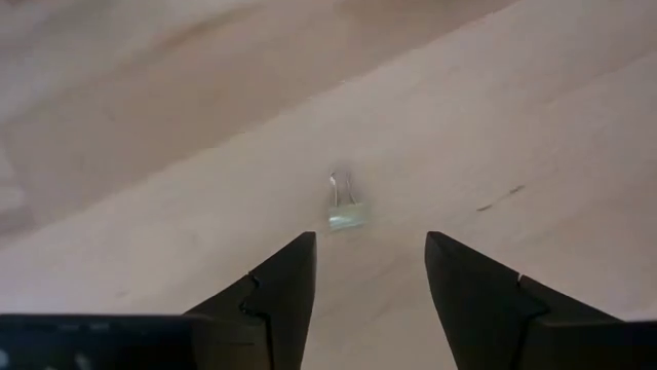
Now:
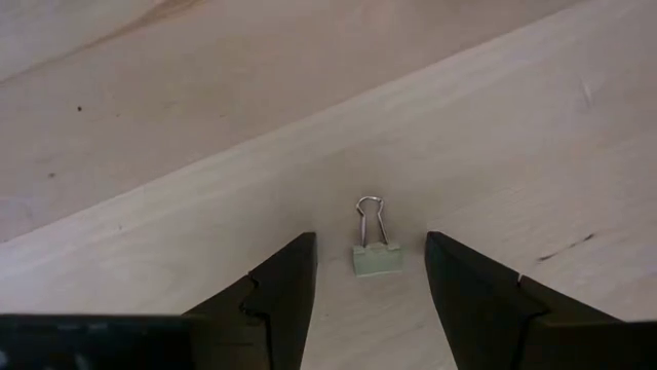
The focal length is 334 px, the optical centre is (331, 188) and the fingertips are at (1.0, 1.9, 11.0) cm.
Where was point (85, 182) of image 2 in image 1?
[111, 172]
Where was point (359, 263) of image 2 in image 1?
[333, 221]
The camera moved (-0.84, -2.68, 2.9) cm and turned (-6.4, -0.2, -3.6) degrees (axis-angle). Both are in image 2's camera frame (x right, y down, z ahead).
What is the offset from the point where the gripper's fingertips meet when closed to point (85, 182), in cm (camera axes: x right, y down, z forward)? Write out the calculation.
In image 1: (111, 172)
Lens distortion: small
Corrected for the turn = (111, 172) rotated by (6.4, 0.2, 3.6) degrees = (112, 120)
Disparity in y = 120 - 182 = -62 px
Pixels from centre = 120 - 188 = -68 px
Depth = (focal length · move down - pixels from centre · move ahead) / disparity = (334 · (-2.68) - (-68) · 2.9) / (-62) = (-895.12 - (-197.2)) / (-62) = -697.92 / (-62) = 11.3 cm
Right of the camera = (x - centre x) · depth / focal length = (85 - 331) · 11.3 / 334 = -8.3 cm
Down from the camera = (y - centre y) · depth / focal length = (182 - 188) · 11.3 / 334 = -0.2 cm
Offset = (right, down, depth) - fingertips = (-8.3, -0.2, 11.3) - (1.0, 1.9, 11.0) = (-9.3, -2.1, 0.3) cm
Between the fingers? no
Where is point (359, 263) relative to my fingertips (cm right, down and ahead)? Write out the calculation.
In image 1: (333, 221)
Lens distortion: small
Corrected for the turn = (333, 221) rotated by (6.4, 0.2, 3.6) degrees = (333, 184)
Disparity in y = 184 - 263 = -79 px
Pixels from centre = 184 - 188 = -4 px
Depth = (focal length · move down - pixels from centre · move ahead) / disparity = (334 · (-2.68) - (-4) · 2.9) / (-79) = (-895.12 - (-11.6)) / (-79) = -883.52 / (-79) = 11.2 cm
Right of the camera = (x - centre x) · depth / focal length = (359 - 331) · 11.2 / 334 = 0.9 cm
Down from the camera = (y - centre y) · depth / focal length = (263 - 188) · 11.2 / 334 = 2.5 cm
Offset = (right, down, depth) - fingertips = (0.9, 2.5, 11.2) - (1.0, 1.9, 11.0) = (-0.1, 0.6, 0.2) cm
Between the fingers? yes
